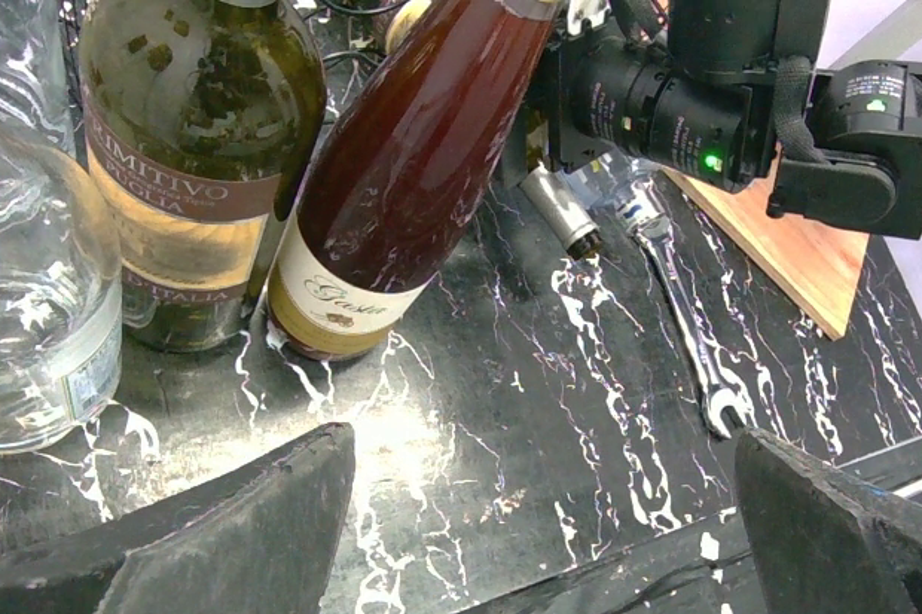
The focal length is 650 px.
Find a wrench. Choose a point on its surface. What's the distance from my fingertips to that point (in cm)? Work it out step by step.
Where the fingertips would meet: pixel (541, 439), depth: about 14.9 cm
Wrench: pixel (644, 216), depth: about 49.4 cm
Ahead = object depth - fingertip depth = 49.4 - 14.9 = 34.5 cm
Right of the fingertips: about 7.4 cm
Down from the fingertips: about -13.0 cm
Straight-line distance = sqrt(ahead^2 + right^2 + down^2) = sqrt(34.5^2 + 7.4^2 + (-13.0)^2) = 37.6 cm
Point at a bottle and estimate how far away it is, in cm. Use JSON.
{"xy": [202, 67], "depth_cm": 18.9}
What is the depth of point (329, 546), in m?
0.135
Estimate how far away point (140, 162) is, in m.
0.209
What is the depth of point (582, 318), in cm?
50.6
